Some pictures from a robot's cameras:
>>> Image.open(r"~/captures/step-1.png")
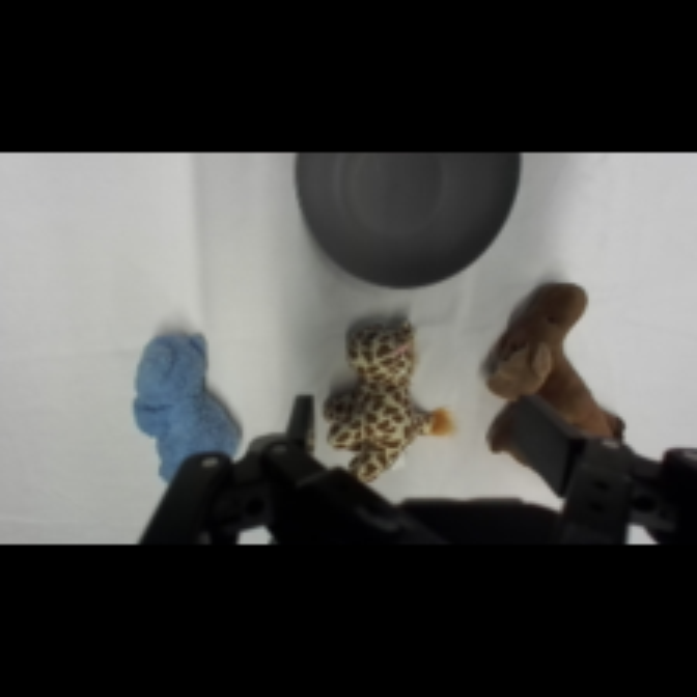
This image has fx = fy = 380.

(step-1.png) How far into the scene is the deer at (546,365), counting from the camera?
34.1 cm
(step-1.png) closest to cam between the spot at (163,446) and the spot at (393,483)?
the spot at (163,446)
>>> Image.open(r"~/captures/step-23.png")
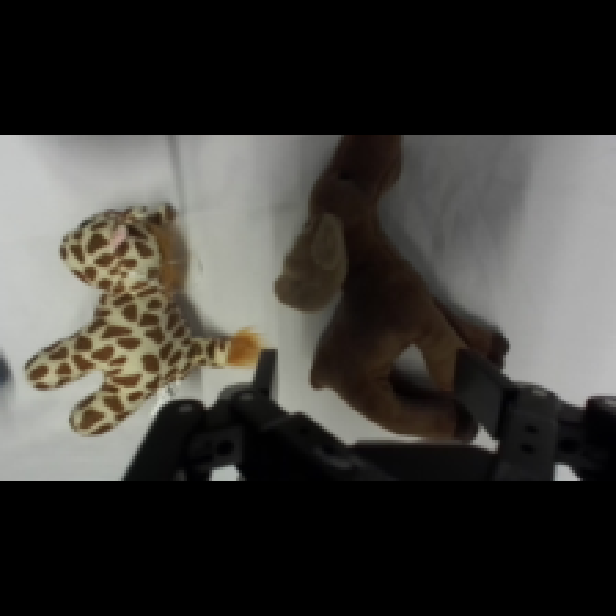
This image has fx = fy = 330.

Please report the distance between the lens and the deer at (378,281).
19.7 cm
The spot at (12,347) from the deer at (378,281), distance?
32.2 cm
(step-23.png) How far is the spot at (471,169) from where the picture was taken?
22.0 cm
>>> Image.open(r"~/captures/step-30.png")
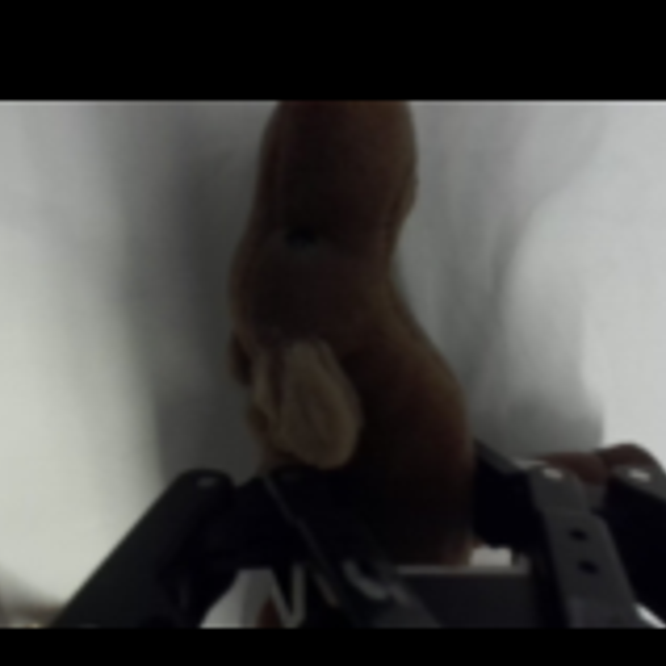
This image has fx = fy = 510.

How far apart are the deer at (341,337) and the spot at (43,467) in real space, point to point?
10.8 cm
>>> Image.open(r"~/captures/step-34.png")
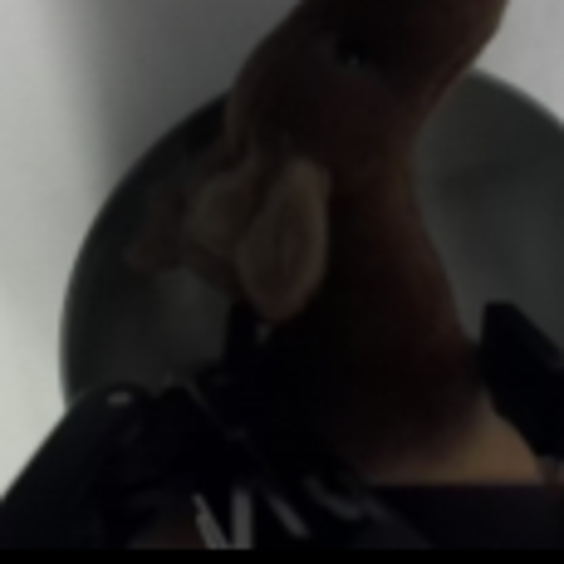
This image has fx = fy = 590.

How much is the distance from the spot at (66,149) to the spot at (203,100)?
5.6 cm
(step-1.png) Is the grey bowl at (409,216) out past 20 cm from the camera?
yes
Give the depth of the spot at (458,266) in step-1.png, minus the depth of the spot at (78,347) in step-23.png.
11.6 cm
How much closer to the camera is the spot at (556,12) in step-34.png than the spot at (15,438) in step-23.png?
10.2 cm
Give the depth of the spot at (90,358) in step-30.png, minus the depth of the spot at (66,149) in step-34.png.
-7.4 cm
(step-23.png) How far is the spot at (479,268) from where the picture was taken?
24.0 cm
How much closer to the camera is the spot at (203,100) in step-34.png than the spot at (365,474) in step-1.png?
12.3 cm
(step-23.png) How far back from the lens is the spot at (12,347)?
29.4 cm
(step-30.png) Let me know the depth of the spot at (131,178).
14.8 cm
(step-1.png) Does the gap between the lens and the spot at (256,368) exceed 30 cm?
yes
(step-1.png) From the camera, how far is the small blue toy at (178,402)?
36.3 cm
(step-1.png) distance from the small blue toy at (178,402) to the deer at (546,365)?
34.5 cm
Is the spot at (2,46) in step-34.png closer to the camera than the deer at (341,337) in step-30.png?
no
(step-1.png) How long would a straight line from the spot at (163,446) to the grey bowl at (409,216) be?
32.6 cm
